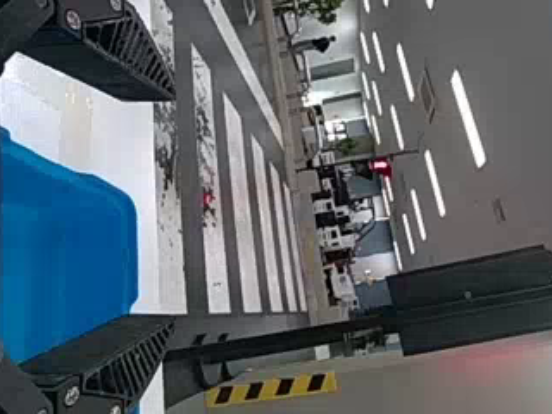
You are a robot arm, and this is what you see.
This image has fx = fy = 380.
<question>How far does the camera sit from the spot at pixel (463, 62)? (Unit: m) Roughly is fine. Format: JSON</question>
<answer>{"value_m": 4.18}</answer>
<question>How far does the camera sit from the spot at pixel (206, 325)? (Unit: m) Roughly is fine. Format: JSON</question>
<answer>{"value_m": 2.48}</answer>
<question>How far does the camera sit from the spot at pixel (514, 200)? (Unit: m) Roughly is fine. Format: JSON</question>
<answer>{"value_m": 3.52}</answer>
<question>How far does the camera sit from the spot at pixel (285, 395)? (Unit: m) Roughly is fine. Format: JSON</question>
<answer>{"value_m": 2.14}</answer>
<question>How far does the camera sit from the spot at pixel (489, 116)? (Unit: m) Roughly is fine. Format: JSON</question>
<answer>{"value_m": 3.78}</answer>
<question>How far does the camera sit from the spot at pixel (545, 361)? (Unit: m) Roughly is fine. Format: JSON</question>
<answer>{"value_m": 1.88}</answer>
